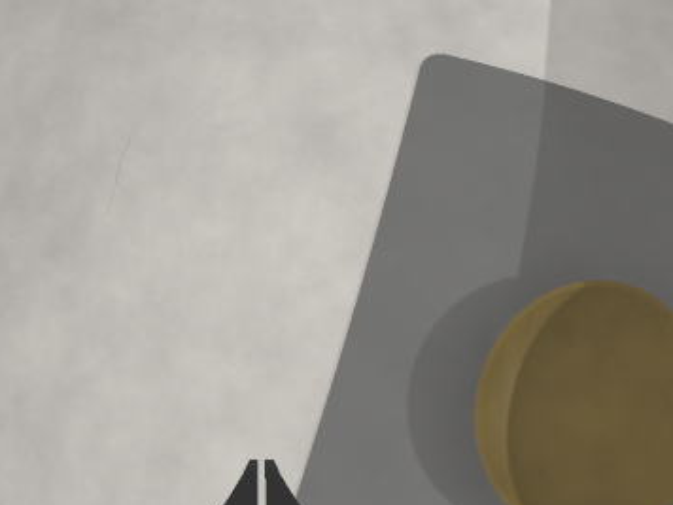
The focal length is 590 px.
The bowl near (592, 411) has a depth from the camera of 28.2 centimetres.
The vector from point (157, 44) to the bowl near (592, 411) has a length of 34.1 centimetres.
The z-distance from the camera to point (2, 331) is 33.5 centimetres.
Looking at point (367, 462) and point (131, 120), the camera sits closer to point (367, 462).
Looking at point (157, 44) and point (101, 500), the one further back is point (157, 44).
